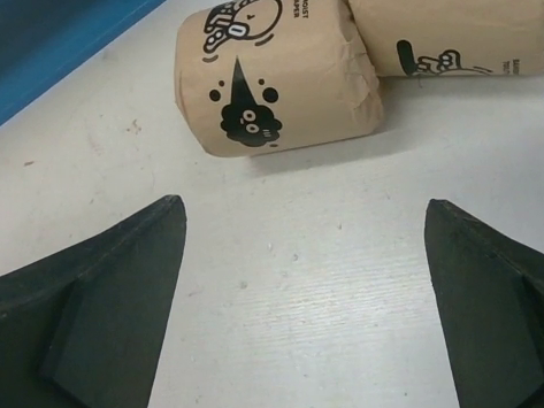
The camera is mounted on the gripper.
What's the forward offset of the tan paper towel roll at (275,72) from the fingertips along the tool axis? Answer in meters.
0.14
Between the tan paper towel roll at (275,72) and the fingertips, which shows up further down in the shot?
the fingertips
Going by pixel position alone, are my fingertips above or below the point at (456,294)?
above
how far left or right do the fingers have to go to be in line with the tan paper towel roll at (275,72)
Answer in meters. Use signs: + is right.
-0.02
